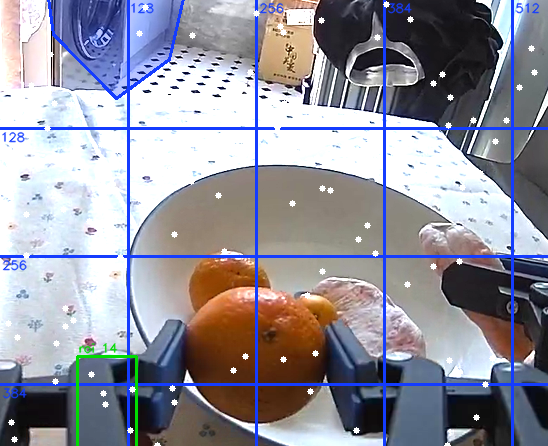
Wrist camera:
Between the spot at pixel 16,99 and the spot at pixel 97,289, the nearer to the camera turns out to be the spot at pixel 97,289.
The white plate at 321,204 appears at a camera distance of 332mm.
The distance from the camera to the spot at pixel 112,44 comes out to 1918mm.
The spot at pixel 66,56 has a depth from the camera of 1572mm.
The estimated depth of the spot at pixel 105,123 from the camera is 418mm.
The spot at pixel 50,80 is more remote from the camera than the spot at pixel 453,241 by 1317mm.
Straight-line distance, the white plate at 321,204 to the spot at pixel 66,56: 1526mm.
